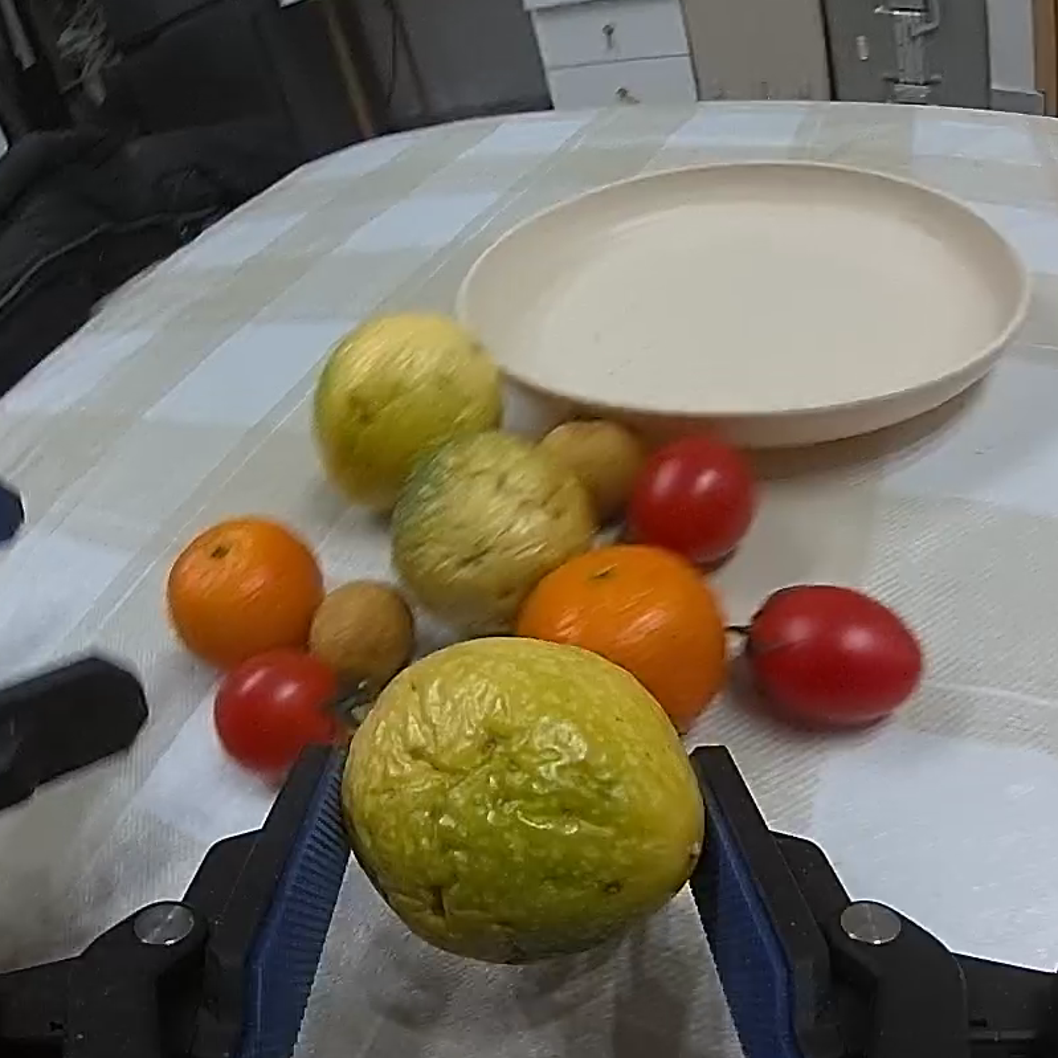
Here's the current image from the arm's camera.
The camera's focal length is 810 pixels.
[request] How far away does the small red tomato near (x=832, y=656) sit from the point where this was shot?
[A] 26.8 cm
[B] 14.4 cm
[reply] B
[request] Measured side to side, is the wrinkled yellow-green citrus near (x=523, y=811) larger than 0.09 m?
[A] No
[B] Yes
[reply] A
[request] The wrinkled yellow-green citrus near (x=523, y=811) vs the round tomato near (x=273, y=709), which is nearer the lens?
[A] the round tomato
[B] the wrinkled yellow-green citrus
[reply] B
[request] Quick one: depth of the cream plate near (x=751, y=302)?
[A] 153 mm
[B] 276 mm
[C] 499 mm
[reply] B
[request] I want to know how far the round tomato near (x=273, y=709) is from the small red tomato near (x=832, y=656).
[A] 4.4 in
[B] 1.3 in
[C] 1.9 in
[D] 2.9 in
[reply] A
